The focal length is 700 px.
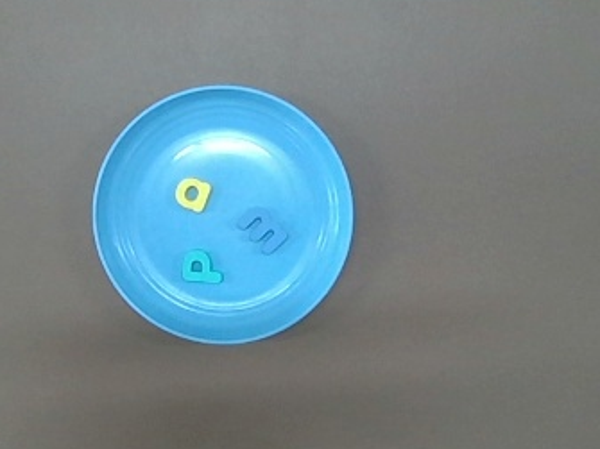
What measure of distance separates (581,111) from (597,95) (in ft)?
0.056

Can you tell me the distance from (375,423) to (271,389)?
0.296 ft

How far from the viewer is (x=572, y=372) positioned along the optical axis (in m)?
0.585

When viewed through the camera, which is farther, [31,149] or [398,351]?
[398,351]

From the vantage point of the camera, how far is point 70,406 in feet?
1.830

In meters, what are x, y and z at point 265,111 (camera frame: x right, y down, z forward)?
(-0.027, -0.086, 0.533)

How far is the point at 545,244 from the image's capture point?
57.3 cm

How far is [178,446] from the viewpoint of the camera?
56.7 centimetres

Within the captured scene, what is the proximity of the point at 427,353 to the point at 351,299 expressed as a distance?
0.250ft

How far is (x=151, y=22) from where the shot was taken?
53.4 cm

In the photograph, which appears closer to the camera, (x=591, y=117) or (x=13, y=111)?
(x=13, y=111)

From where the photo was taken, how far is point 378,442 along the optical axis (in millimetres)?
579

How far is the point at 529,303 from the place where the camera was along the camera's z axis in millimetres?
577

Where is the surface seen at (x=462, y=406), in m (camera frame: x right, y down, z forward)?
(0.133, 0.150, 0.581)

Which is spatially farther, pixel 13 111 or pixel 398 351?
pixel 398 351

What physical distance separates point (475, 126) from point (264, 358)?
250 mm

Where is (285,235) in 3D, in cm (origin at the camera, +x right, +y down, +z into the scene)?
(-1.2, 0.9, 54.8)

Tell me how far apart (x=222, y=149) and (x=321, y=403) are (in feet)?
0.729

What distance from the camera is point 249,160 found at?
1.783 ft

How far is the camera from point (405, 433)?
1.902 feet

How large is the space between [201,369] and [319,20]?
0.963ft
